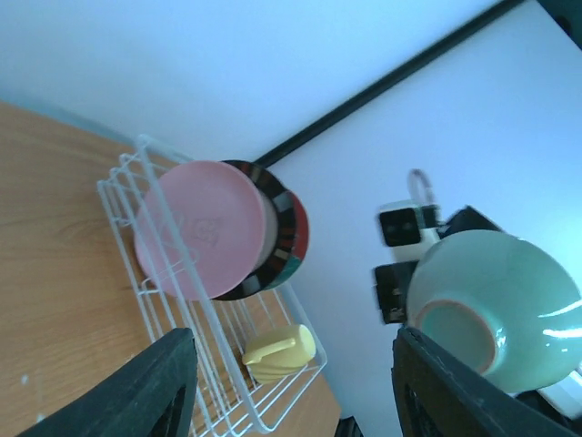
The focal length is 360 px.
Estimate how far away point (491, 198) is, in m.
0.879
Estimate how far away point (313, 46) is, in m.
0.688
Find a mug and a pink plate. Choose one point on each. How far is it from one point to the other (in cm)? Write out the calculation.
Mug: pixel (275, 354), depth ≈ 58.4 cm
Pink plate: pixel (215, 202), depth ≈ 52.9 cm
Gap in the image plane ≈ 26.2 cm
Depth gap = 58.4 − 52.9 = 5.5 cm
Total distance = √(gap in the image plane² + depth gap²) = √(26.2² + 5.5²) = 26.8 cm
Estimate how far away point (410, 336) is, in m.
0.083
